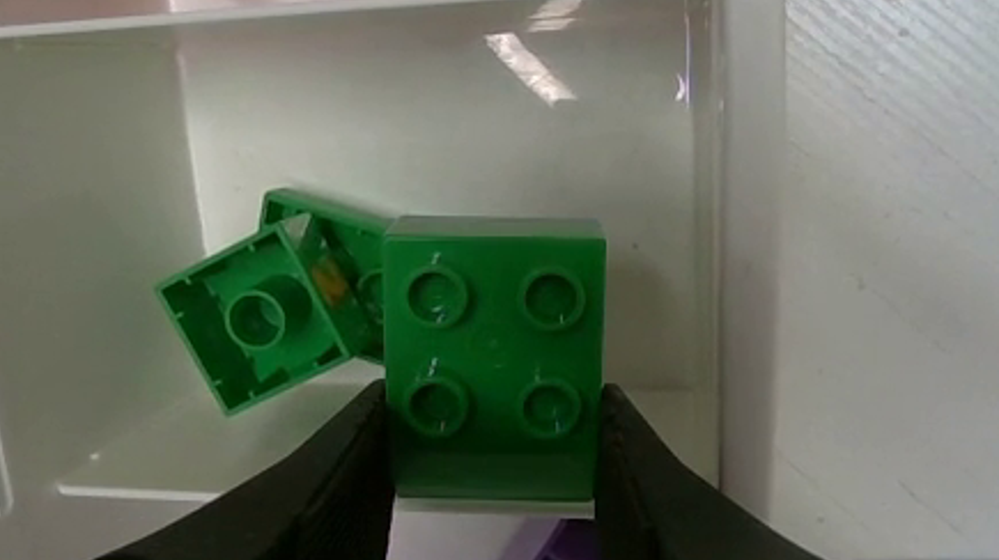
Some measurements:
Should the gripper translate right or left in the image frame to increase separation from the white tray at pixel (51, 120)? right
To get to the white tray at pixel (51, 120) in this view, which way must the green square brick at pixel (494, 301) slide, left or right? left
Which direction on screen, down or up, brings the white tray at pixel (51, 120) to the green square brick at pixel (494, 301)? down
